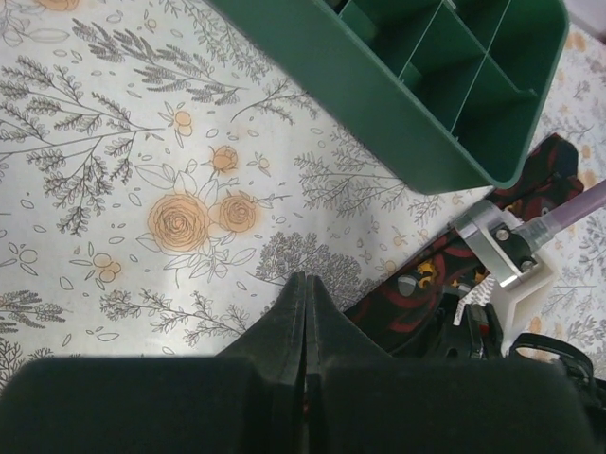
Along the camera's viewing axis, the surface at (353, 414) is 31 mm out.
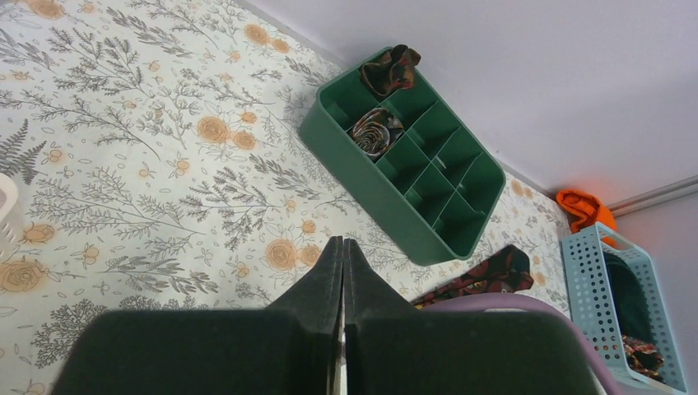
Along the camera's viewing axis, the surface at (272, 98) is 520 mm out.
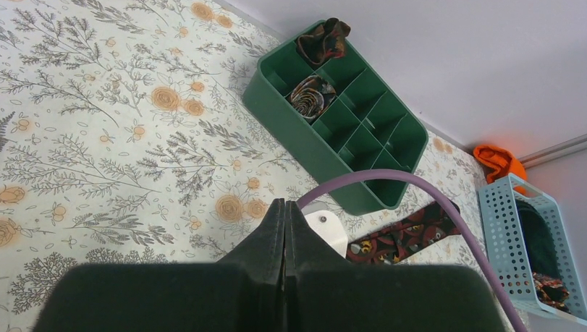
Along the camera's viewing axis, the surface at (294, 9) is 592 mm out.
